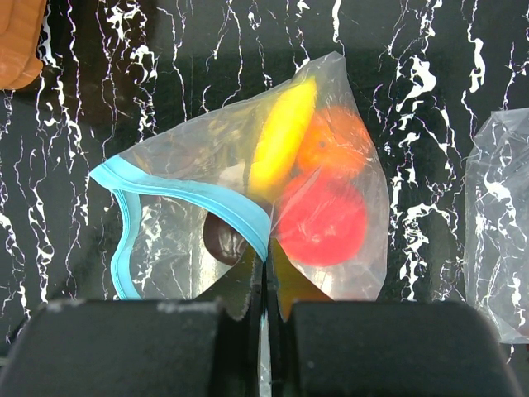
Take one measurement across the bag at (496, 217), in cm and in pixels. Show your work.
True span ≈ 22.8 cm
Edge pixels: (496, 112), (496, 329)
Span in pixels = 329 - 112 = 217 px
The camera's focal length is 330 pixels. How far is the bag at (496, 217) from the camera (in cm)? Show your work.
Depth = focal length * true span / span in pixels = 330 * 22.8 / 217 = 34.7 cm
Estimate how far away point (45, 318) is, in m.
0.033
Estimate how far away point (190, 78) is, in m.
0.374
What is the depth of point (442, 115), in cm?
33.3
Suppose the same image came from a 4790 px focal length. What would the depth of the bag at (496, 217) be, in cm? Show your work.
Depth = focal length * true span / span in pixels = 4790 * 22.8 / 217 = 503.3 cm
